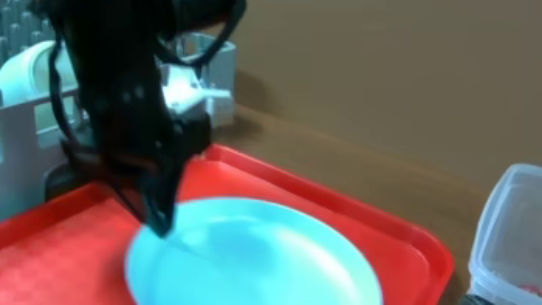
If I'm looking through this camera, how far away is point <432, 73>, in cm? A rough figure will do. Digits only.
60

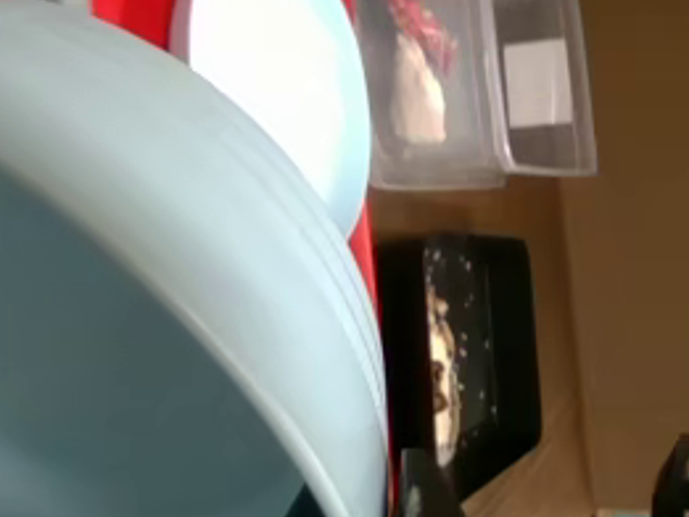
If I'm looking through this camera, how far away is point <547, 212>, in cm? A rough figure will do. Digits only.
103

